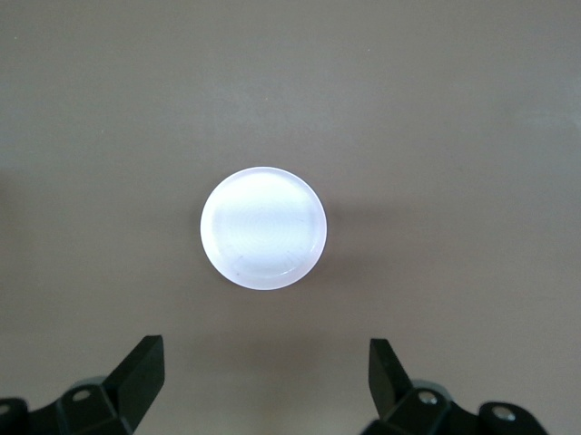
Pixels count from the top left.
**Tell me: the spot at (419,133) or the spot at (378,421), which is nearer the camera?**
spot at (378,421)

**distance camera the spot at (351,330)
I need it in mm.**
569

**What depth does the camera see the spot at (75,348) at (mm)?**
558

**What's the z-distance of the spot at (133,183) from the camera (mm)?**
518

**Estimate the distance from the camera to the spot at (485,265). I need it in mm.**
559

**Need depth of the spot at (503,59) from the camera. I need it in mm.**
507

